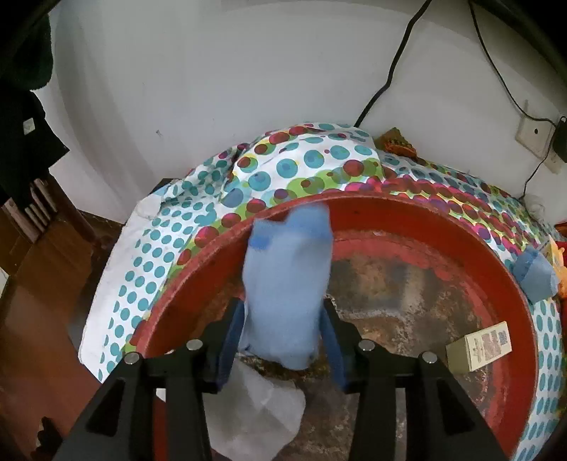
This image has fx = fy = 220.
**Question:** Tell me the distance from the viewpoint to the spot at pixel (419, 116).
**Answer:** ~24.2 centimetres.

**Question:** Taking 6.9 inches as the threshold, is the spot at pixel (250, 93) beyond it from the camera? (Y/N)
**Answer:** Y.

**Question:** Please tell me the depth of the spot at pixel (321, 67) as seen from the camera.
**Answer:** ~23.8 centimetres.

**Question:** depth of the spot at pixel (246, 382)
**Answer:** ~9.1 centimetres.

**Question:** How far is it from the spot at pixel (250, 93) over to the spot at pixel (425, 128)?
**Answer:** ~29.5 centimetres.

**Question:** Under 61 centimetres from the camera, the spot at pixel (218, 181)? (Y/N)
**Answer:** Y.

